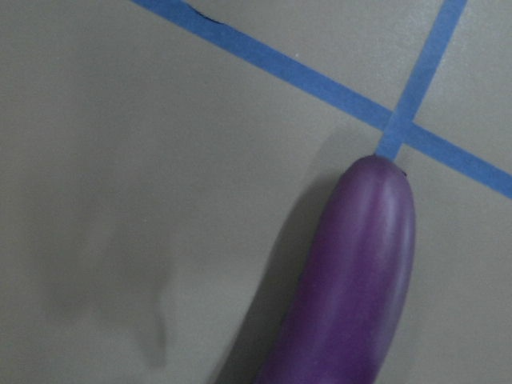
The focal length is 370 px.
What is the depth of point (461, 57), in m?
0.162
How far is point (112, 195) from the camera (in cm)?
15.6
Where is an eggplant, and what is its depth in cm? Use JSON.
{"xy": [338, 326], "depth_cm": 13.8}
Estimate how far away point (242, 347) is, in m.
0.164
